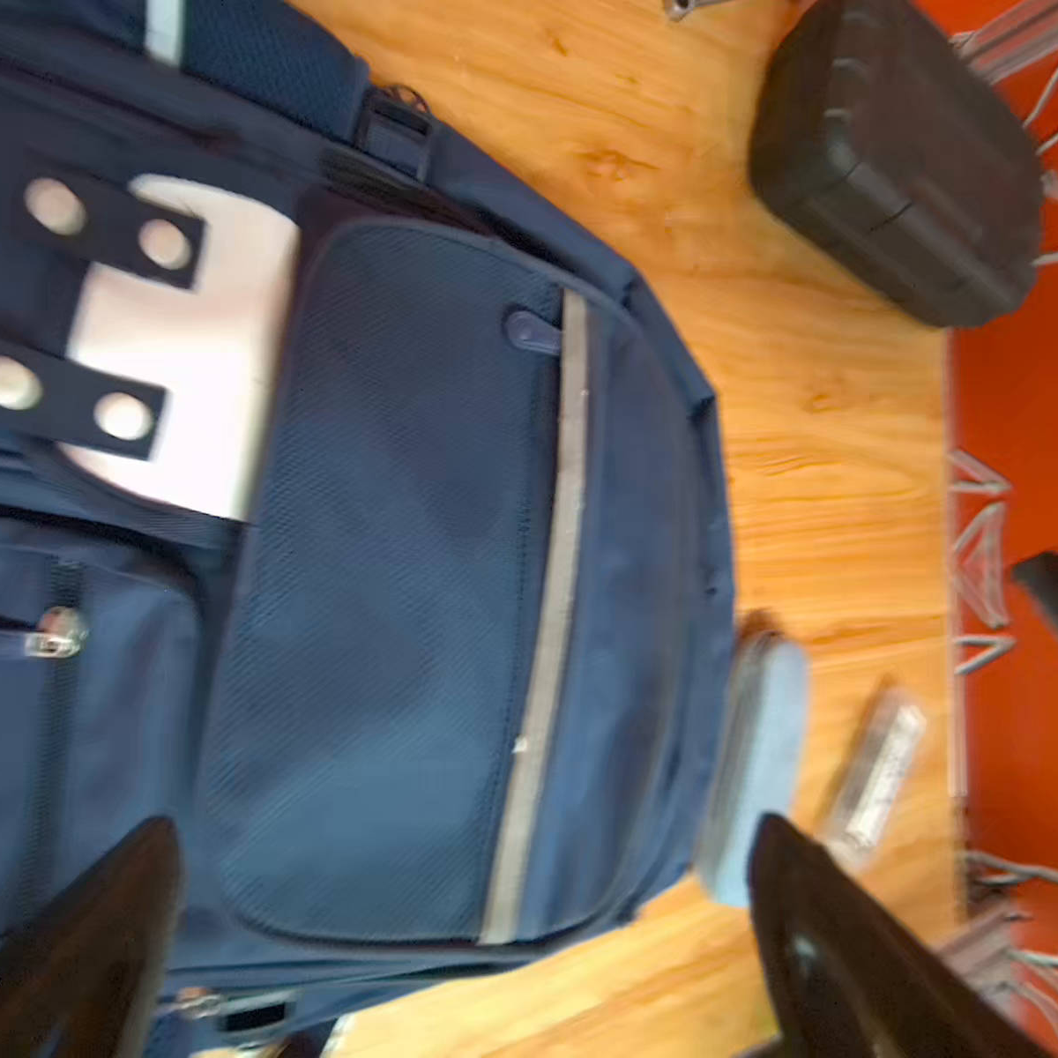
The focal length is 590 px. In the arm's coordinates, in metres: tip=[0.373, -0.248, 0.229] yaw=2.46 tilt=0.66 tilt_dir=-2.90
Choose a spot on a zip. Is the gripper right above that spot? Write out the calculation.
Zip: pixel (67, 570)
Spot straight below the gripper: (304, 688)
Offset right in the picture ≈ -0.072 m
Offset up in the picture ≈ 0.038 m
Picture right, in the arm's axes = (cos(yaw), sin(yaw)) = (cos(2.46), sin(2.46)) = (-0.777, 0.630)
Picture up, in the arm's axes = (-sin(yaw), cos(yaw)) = (-0.630, -0.777)
Move = offset right × picture right + offset up × picture up = -0.072 × (-0.777, 0.630) + 0.038 × (-0.630, -0.777) = (0.032, -0.075) m
New position = tip + move = (0.373, -0.248) + (0.032, -0.075) = (0.405, -0.323) m
Distance to move = √(0.032² + (-0.075)²) = 0.082 m
Lined up (within 0.02 m)? 0.082 ≥ 0.02, so no
